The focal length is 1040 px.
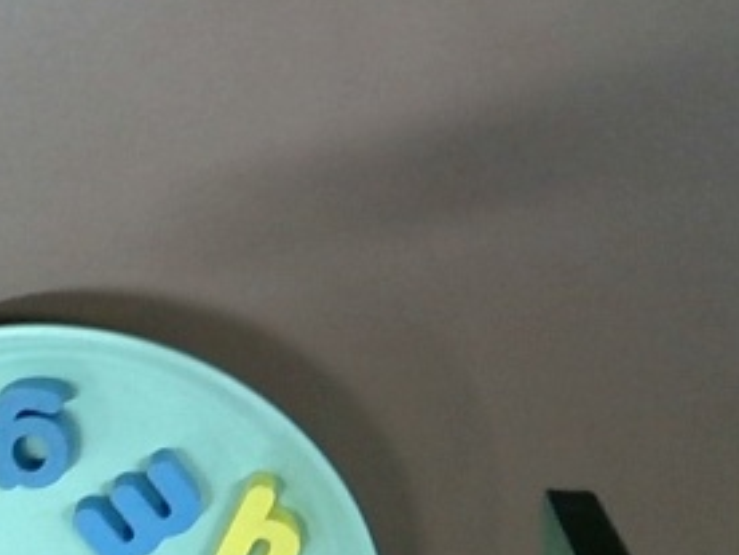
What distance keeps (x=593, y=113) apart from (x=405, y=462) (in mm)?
124

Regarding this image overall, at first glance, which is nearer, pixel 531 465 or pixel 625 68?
pixel 625 68

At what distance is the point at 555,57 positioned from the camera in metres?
0.301

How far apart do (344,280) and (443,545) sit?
0.097m

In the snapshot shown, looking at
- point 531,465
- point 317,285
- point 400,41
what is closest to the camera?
point 400,41

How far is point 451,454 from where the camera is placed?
13.39 inches

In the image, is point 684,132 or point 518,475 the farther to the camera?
point 518,475

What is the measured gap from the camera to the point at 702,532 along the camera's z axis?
35.9 cm

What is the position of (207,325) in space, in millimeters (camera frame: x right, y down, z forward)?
(-49, 14, 318)

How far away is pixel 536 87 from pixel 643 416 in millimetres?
113

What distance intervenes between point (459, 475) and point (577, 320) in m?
0.063

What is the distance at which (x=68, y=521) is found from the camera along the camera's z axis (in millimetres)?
332

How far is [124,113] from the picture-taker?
0.294 m

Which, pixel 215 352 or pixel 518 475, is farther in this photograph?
pixel 518 475

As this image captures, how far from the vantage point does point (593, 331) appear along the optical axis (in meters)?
0.331

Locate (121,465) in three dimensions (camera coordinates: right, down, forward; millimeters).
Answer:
(-77, 58, 326)

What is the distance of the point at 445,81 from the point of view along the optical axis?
0.300m

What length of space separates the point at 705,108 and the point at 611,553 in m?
0.205

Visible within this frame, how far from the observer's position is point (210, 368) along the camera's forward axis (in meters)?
0.294

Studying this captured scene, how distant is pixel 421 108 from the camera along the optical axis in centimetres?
30.2

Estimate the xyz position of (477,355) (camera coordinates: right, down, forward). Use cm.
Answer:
(3.3, 2.3, 33.0)

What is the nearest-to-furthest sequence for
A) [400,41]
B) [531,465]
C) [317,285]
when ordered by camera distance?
[400,41] < [317,285] < [531,465]

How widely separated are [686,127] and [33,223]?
0.643ft
